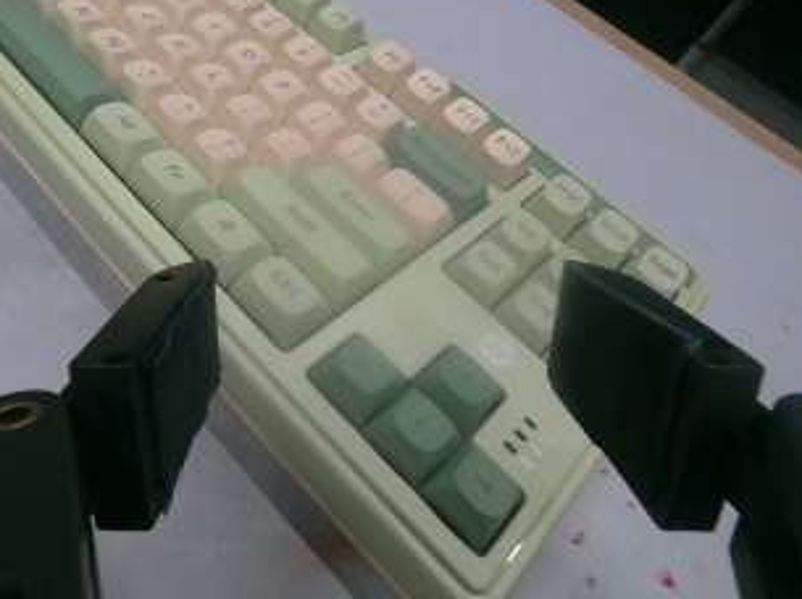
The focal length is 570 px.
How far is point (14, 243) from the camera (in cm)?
16.5
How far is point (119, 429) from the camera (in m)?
0.068
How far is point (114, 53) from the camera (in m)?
0.182
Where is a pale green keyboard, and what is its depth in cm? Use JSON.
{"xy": [237, 135], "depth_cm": 18.1}
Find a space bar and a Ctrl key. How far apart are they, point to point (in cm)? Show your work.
Space bar: pixel (64, 77), depth ≈ 17.2 cm
Ctrl key: pixel (274, 290), depth ≈ 14.5 cm
Difference across the image ≈ 9.2 cm
Depth difference = 17.2 - 14.5 = 2.7 cm
Straight-line distance = √(difference across the image² + depth difference²) = √(9.2² + 2.7²) = 9.6 cm
